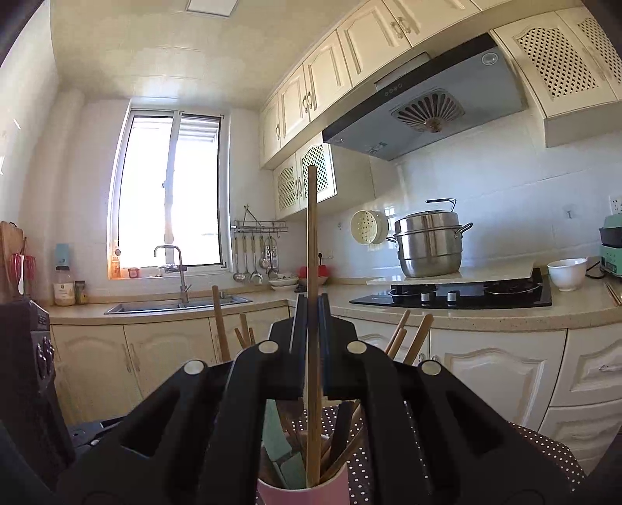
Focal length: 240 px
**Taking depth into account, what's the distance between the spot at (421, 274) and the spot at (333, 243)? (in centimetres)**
About 102.9 cm

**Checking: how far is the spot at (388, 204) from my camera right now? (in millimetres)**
About 1380 mm

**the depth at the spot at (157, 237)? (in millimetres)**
About 1452 mm

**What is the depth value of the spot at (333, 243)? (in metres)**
About 1.823 m

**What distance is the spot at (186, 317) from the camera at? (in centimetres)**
About 93.0 cm

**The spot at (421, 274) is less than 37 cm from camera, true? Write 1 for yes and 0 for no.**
0

